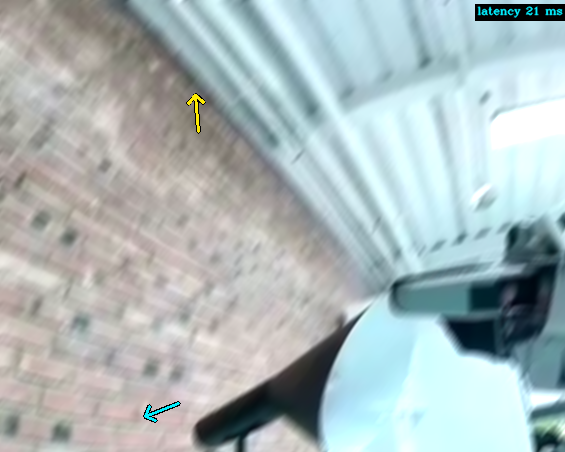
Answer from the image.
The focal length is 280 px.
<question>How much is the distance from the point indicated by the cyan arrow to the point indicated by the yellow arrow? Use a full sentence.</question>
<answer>The Euclidean distance from the point indicated by the cyan arrow to the point indicated by the yellow arrow measures 1.22 meters.</answer>
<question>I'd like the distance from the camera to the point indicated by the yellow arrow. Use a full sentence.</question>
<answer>Along the camera's viewing axis, the point indicated by the yellow arrow is 1.29 meters out.</answer>
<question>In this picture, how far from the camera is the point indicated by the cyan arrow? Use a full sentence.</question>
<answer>The distance from the camera to the point indicated by the cyan arrow is 0.59 meters.</answer>
